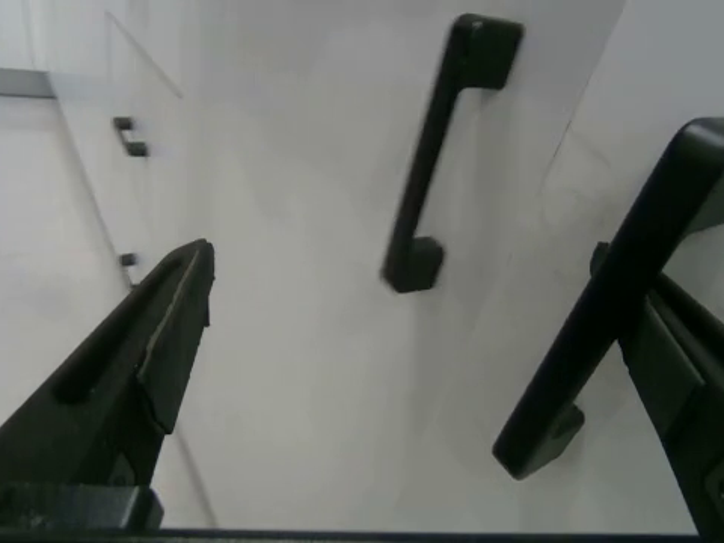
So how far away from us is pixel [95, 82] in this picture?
88.8 cm

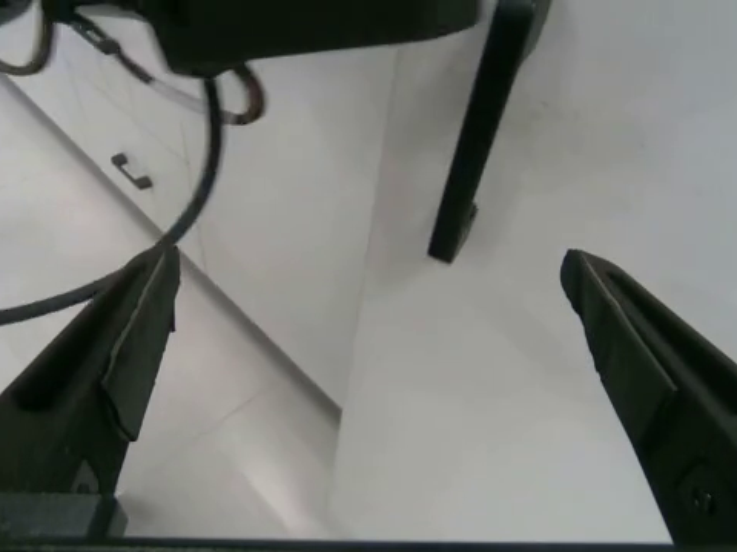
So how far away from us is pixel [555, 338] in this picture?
34.5 cm

